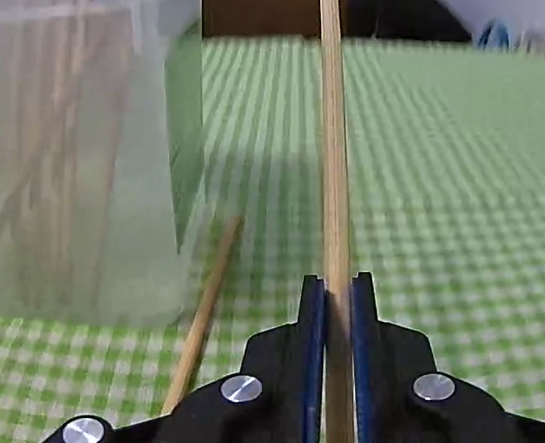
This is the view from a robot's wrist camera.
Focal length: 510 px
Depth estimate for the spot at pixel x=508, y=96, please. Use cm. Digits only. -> 48.4
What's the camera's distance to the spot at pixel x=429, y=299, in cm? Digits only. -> 26.2
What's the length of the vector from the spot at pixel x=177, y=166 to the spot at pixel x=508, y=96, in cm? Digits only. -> 39.8
